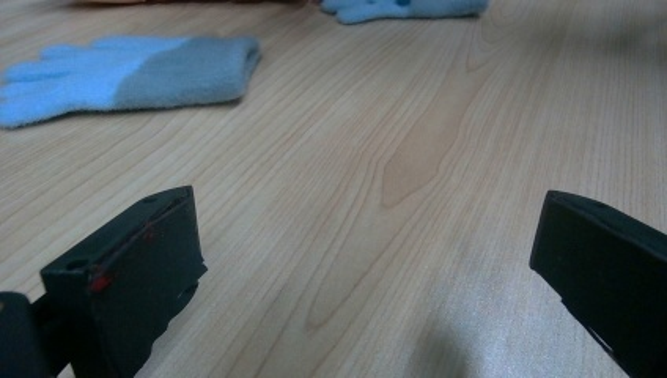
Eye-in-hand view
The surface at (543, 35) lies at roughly 26.2cm from the camera.
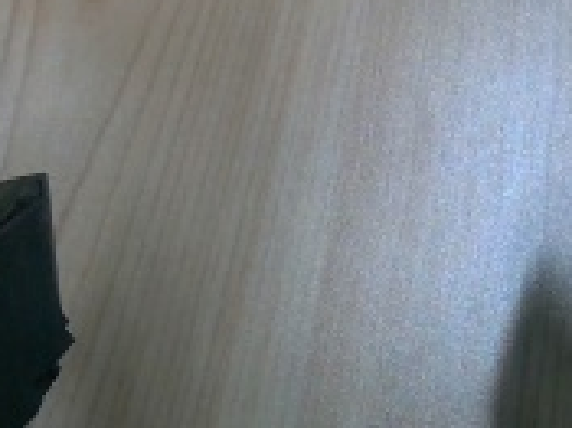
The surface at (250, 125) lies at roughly 11.7cm from the camera.
